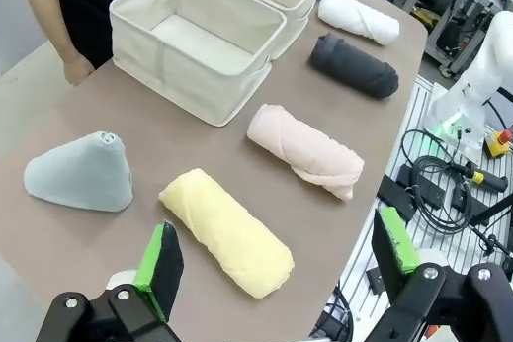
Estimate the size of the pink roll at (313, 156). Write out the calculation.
Real size ≈ 20.6 cm
Endpoints: (253, 118), (355, 182)
Size in the image = √((355 − 253)² + (182 − 118)²) = 120 px
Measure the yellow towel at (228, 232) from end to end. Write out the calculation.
Real size ≈ 21.4 cm
Endpoints: (174, 180), (281, 284)
Size in the image = √((281 − 174)² + (284 − 180)²) = 149 px
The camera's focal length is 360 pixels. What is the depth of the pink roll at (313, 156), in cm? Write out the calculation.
Depth = focal length × real size ÷ size in the image = 360 × 20.6 ÷ 120 = 61.8 cm
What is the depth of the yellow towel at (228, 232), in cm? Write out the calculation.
Depth = focal length × real size ÷ size in the image = 360 × 21.4 ÷ 149 = 51.7 cm
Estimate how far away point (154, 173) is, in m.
0.585
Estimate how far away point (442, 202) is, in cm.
81.7
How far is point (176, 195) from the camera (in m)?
0.508
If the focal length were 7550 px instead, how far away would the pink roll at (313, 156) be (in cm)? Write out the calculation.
Depth = focal length × real size ÷ size in the image = 7550 × 20.6 ÷ 120 = 1296.1 cm
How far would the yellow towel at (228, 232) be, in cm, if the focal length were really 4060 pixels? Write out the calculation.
Depth = focal length × real size ÷ size in the image = 4060 × 21.4 ÷ 149 = 583.1 cm
